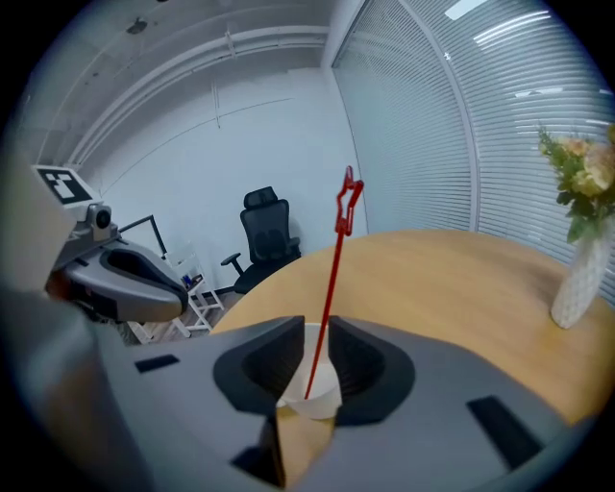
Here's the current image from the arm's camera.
From where this photo was taken, how far away is the black office chair near (x=267, y=235)? Round it.
Answer:
1.4 meters
Along the viewing direction, how far away is point (x=268, y=181)? Round it.
Answer:
1.5 meters
Can you measure point (x=270, y=187) to point (x=219, y=158)? Round it.
Answer:
0.7 meters
